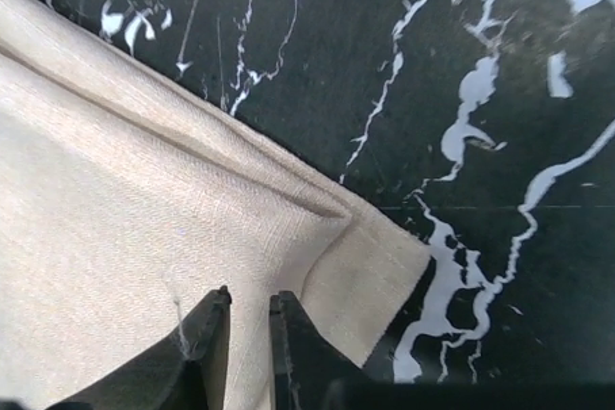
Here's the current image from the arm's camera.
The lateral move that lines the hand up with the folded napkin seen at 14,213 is 3.8 inches to the left.
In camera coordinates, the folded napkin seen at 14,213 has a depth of 9.3 inches.
